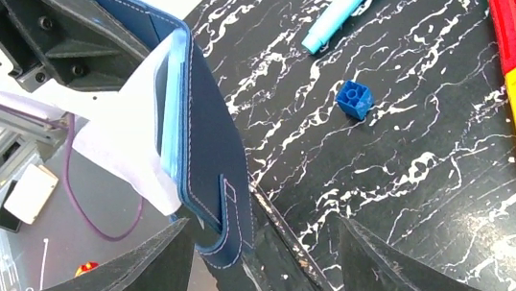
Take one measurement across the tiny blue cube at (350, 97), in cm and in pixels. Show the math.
Physical size ~ 4.6 cm
Edges: (339, 90), (369, 108)
Size in the image = sqrt((369 - 339)**2 + (108 - 90)**2) = 35 px
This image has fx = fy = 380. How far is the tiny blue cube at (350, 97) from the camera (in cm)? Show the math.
Distance from the camera = focal length * physical size / size in the image = 380 * 4.6 / 35 = 49.9 cm
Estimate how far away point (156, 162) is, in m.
0.142
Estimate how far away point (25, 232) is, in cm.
78.2
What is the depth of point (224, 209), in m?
0.168
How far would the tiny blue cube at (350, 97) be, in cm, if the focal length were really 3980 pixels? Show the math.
Distance from the camera = focal length * physical size / size in the image = 3980 * 4.6 / 35 = 523.1 cm
